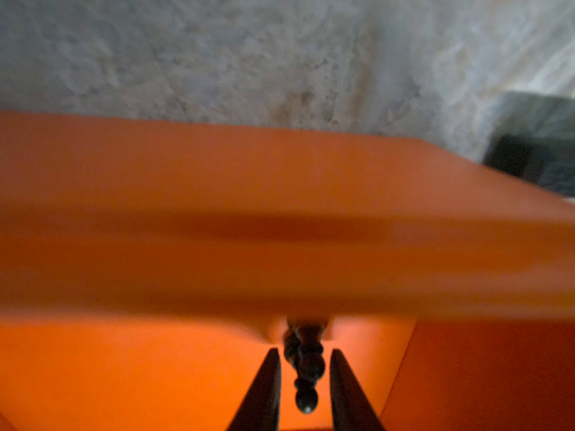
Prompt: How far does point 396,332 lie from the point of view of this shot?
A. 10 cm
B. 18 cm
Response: A. 10 cm

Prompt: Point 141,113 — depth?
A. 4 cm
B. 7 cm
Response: B. 7 cm

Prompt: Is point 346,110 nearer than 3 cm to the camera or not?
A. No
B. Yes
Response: A. No

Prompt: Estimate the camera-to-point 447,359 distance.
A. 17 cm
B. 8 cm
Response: B. 8 cm

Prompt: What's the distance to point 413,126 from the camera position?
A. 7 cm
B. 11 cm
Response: A. 7 cm

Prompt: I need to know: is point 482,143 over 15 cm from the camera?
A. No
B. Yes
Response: A. No

